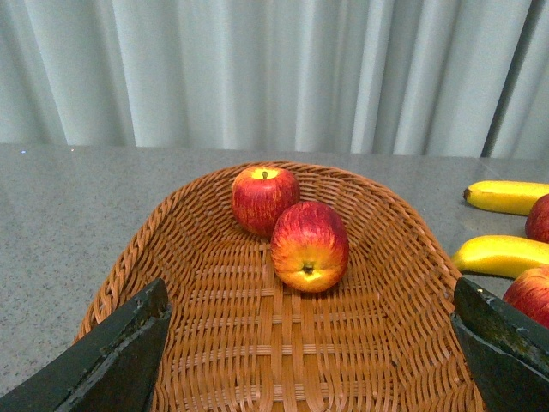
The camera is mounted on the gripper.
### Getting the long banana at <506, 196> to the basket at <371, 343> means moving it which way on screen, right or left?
left

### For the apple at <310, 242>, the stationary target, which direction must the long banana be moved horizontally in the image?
left

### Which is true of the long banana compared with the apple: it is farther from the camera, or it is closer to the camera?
farther

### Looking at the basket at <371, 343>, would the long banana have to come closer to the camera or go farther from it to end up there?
closer

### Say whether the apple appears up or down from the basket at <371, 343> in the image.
up

